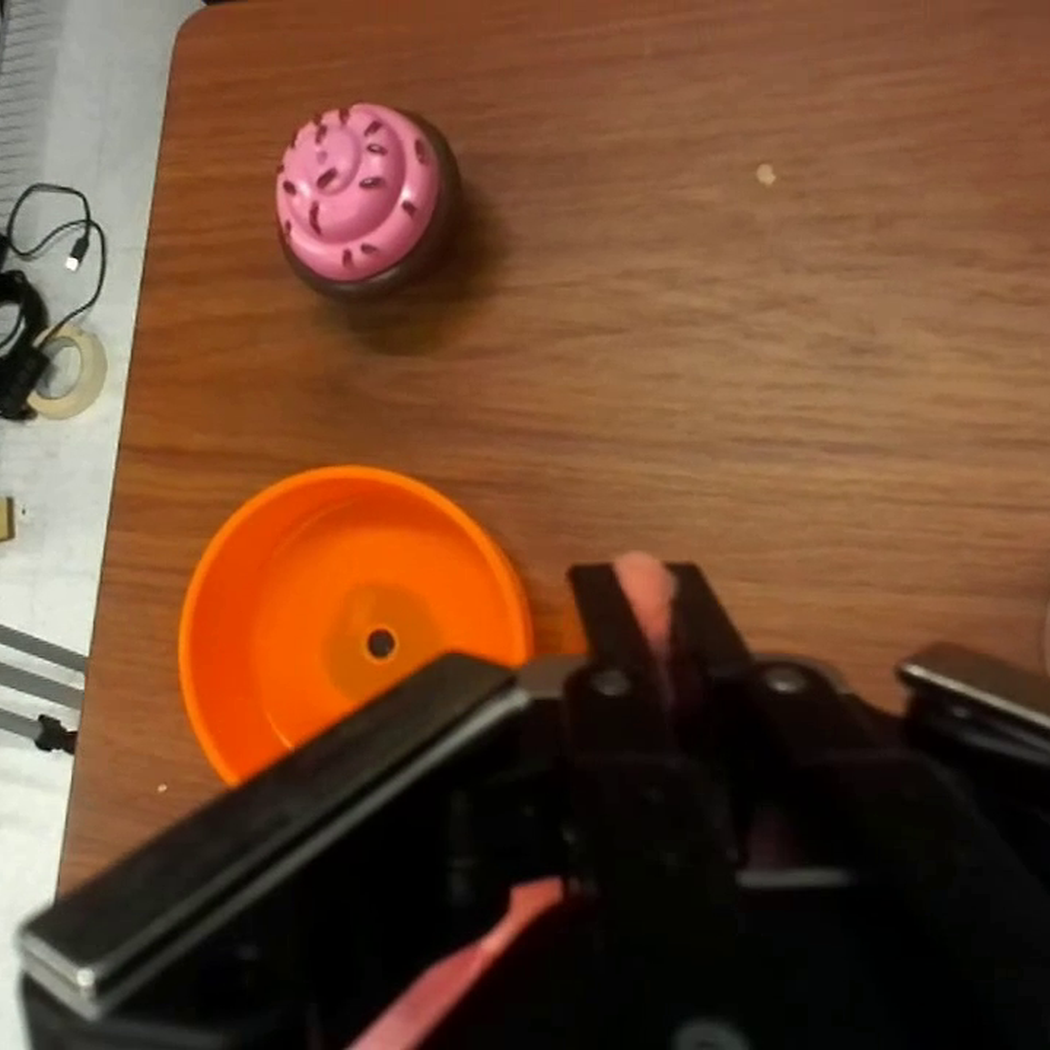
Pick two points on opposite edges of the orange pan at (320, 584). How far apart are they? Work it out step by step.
Physical size ≈ 8.5 cm
Edge pixels: (178, 666), (489, 534)
Size in the image = √((489 − 178)² + (666 − 534)²) = 338 px
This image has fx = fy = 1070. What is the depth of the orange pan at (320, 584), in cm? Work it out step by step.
Depth = focal length × physical size ÷ size in the image = 1070 × 8.5 ÷ 338 = 26.9 cm
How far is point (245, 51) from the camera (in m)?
0.334
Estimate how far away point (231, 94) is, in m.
0.333
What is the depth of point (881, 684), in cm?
23.9
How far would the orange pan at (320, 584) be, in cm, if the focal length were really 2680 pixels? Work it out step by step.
Depth = focal length × physical size ÷ size in the image = 2680 × 8.5 ÷ 338 = 67.4 cm
